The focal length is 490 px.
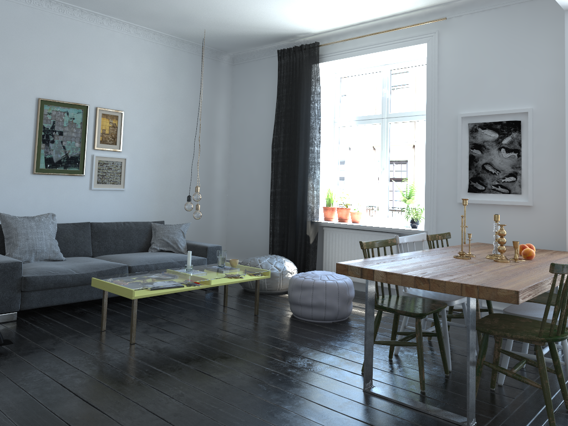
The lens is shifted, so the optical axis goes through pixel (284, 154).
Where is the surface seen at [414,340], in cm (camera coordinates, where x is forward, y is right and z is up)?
(380, 101, -145)

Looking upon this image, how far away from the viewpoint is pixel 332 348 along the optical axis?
355 centimetres

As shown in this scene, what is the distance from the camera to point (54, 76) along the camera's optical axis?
5365 millimetres

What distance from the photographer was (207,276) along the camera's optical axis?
1036 cm

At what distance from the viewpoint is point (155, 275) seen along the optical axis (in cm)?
1044

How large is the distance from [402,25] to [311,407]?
416 centimetres

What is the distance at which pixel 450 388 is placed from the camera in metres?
2.90

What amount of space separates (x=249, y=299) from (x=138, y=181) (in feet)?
7.09

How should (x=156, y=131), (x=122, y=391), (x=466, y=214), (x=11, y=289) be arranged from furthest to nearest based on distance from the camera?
1. (x=156, y=131)
2. (x=466, y=214)
3. (x=11, y=289)
4. (x=122, y=391)

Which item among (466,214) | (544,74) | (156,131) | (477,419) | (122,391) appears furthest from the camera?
(156,131)

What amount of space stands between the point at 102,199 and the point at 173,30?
7.43 feet

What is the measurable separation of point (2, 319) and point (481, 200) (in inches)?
170

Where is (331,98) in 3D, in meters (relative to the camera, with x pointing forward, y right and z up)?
(6.57, 0.64, 0.76)

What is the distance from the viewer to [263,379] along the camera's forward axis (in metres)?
2.93

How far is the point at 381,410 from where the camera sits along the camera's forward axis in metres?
2.56

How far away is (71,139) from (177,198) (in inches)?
63.2

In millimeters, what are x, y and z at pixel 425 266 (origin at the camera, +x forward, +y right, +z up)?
(2902, 842, -664)

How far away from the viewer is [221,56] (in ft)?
23.4

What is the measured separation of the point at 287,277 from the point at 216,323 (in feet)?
4.57

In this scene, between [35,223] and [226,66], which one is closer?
[35,223]

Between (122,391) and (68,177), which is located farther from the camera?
(68,177)

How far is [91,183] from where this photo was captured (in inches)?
222

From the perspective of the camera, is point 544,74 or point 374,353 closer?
point 374,353
